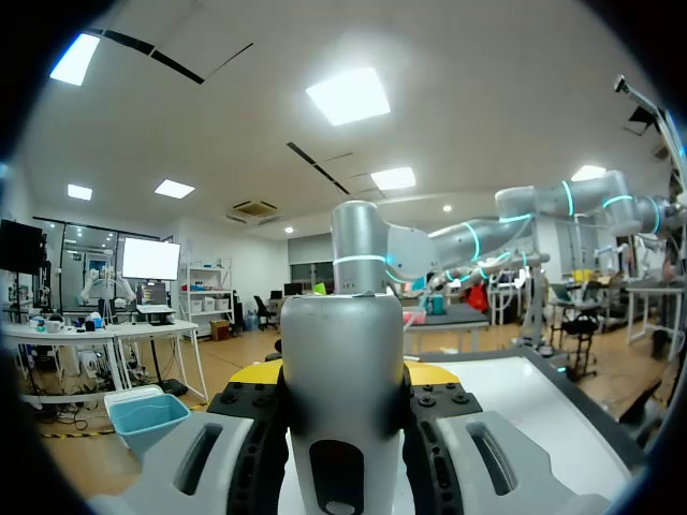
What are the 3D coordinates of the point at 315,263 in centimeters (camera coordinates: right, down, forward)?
(-89.7, -6.0, 597.4)

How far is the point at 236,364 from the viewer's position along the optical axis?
8.524 ft

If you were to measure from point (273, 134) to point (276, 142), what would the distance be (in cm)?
15.1

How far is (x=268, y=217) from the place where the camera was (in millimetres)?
4574

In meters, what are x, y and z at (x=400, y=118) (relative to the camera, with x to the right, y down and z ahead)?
(0.525, -1.491, 1.910)

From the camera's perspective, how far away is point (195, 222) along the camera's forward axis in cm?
409.1

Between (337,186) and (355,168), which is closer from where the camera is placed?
(355,168)

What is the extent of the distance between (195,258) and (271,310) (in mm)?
2362

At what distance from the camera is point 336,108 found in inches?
66.40

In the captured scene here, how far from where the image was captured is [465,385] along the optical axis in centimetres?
48.2

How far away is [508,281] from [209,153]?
5.992 metres

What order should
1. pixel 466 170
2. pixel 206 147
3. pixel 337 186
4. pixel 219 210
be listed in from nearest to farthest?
pixel 206 147 < pixel 466 170 < pixel 337 186 < pixel 219 210

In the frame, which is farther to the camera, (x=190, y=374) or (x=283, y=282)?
(x=283, y=282)

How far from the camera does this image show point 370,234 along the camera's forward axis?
1.330ft

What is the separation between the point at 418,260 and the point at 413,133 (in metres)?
2.301

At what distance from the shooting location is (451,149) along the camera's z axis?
2373mm

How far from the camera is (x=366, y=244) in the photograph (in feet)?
1.315
